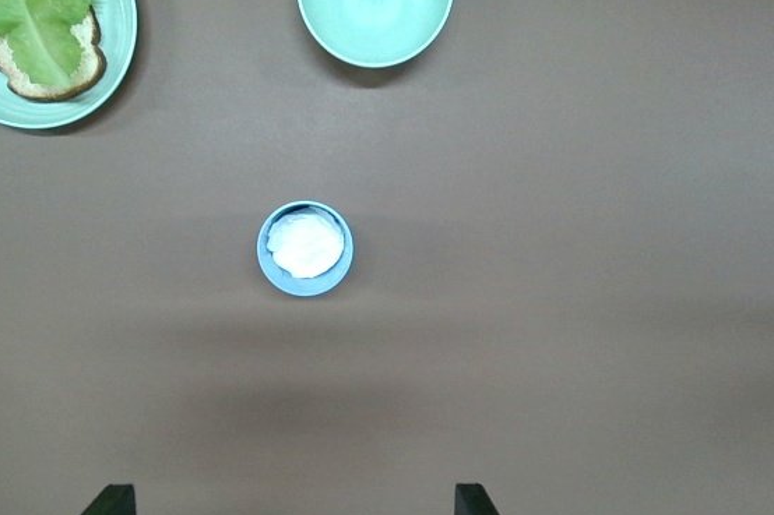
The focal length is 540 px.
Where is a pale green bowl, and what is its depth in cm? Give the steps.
Pixel: (375, 4)
Edges: (301, 9), (450, 9)
Apparent size = 450 - 301 = 149 px
Physical size ~ 12.9 cm
Distance = focal length * physical size / apparent size = 540 * 12.9 / 149 = 46.8 cm
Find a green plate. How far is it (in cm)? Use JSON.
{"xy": [119, 14], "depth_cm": 49.7}
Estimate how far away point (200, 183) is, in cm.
53.5
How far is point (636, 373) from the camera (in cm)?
58.4
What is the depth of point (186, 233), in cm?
54.4
